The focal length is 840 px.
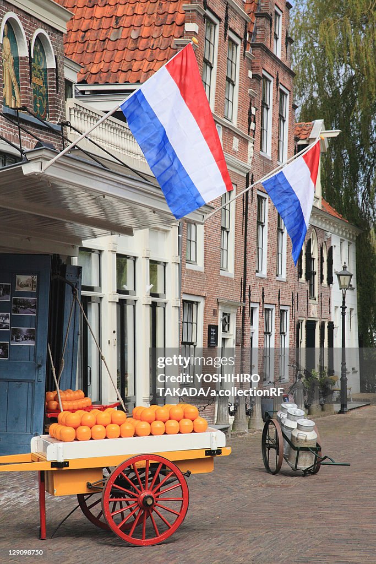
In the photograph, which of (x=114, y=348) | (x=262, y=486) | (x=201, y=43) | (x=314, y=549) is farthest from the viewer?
(x=201, y=43)

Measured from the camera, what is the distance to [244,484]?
36.6 ft

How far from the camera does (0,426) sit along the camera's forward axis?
11.5 meters

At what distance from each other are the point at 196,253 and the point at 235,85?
15.2ft

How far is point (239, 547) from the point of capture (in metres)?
6.97

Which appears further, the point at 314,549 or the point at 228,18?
the point at 228,18

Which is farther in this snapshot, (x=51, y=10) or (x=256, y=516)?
(x=51, y=10)

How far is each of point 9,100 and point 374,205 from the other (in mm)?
21653

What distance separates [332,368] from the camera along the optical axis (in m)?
28.5

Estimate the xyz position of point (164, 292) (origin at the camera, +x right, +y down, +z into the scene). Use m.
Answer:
(-0.50, 0.22, 17.50)

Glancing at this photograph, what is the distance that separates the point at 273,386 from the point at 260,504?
13820 mm

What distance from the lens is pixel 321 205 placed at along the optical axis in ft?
102

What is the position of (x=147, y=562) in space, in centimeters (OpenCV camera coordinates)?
(-31, 217, 647)

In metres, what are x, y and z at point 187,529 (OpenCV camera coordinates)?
(-0.01, 2.31, 7.81)

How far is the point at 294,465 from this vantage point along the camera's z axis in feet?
39.5

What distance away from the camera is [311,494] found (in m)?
10.2

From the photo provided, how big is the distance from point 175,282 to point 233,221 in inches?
151

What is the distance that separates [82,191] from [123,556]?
3.83 meters

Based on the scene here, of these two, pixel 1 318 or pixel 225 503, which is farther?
pixel 1 318

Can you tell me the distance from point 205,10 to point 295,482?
1126 centimetres

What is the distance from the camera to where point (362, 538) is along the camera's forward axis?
7422 mm

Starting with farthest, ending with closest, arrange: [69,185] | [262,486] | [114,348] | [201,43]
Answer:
[201,43] → [114,348] → [262,486] → [69,185]

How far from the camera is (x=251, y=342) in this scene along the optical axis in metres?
22.4
